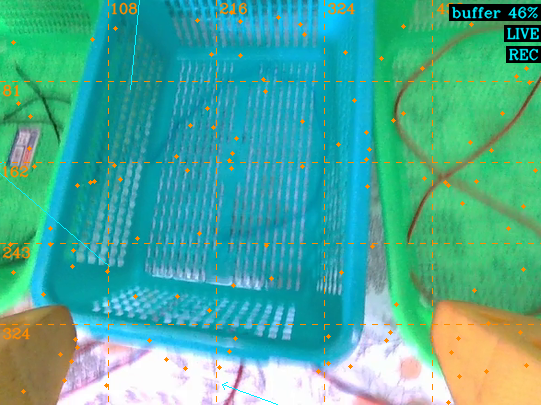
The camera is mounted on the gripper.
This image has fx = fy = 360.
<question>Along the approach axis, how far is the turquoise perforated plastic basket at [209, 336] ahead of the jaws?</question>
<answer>Approximately 12.0 cm.</answer>
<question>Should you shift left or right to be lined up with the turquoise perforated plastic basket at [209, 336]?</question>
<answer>Easy: left.</answer>
